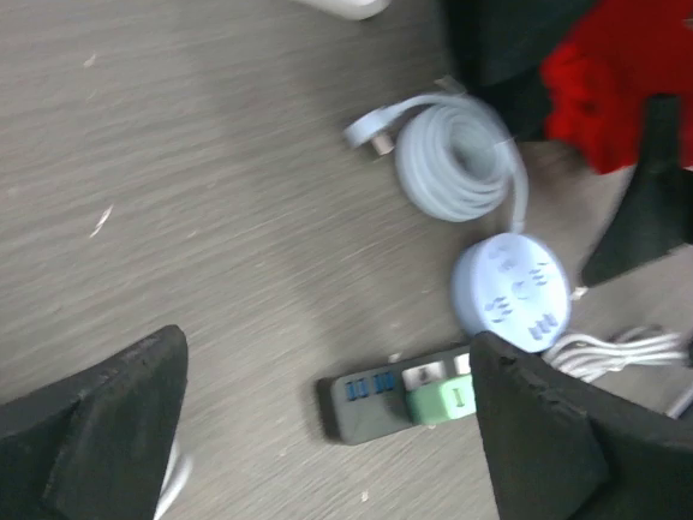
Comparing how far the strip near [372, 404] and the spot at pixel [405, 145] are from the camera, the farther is the spot at pixel [405, 145].
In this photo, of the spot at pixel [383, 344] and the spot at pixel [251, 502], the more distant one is the spot at pixel [383, 344].
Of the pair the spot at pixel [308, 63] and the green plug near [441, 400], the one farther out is the spot at pixel [308, 63].
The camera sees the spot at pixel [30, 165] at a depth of 13.4 inches.
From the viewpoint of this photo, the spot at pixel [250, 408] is 14.1 inches away.
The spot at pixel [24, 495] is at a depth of 2.7 inches.
